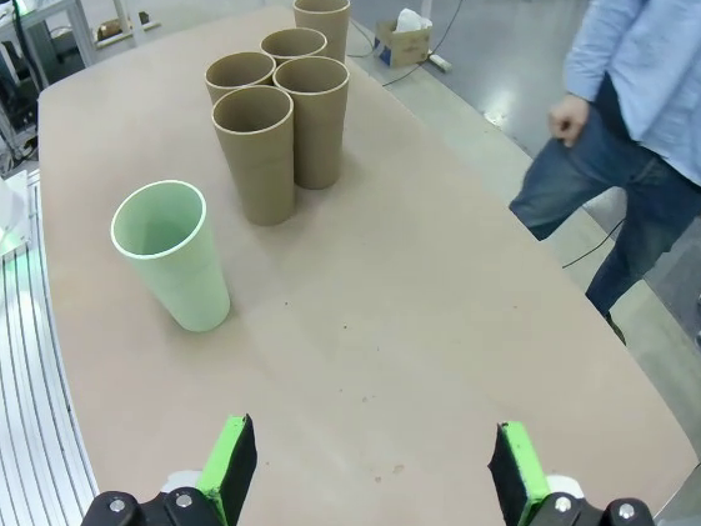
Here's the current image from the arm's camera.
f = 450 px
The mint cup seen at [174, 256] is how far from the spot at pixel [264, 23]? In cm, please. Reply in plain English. The straight-line distance between the spot at pixel [264, 23] and the mint cup seen at [174, 256] is 76.8 cm.
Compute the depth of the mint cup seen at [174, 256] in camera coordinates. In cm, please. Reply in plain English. The distance between the lens and the mint cup seen at [174, 256] is 35.1 cm.
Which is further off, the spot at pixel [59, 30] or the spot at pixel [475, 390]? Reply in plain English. In terms of distance to the camera, between the spot at pixel [59, 30] and the spot at pixel [475, 390] the larger belongs to the spot at pixel [59, 30].
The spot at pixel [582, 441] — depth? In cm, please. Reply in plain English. The distance between the camera and the spot at pixel [582, 441] comes out to 41.2 cm.
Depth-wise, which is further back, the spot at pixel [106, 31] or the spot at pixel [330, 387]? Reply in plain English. Out of the spot at pixel [106, 31] and the spot at pixel [330, 387], the one further from the camera is the spot at pixel [106, 31].
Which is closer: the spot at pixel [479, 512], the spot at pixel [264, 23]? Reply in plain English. In the depth comparison of the spot at pixel [479, 512] and the spot at pixel [264, 23], the closer one is the spot at pixel [479, 512].
